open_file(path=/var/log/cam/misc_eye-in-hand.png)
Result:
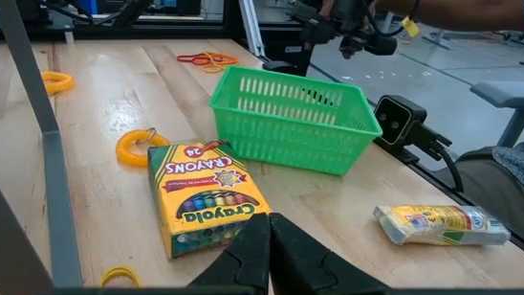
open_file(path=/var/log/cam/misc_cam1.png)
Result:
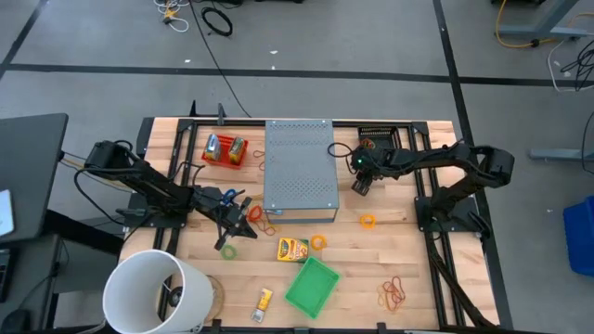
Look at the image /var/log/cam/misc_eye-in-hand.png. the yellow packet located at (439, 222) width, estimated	3 centimeters
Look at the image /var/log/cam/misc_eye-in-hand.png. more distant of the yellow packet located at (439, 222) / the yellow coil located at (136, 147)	the yellow coil
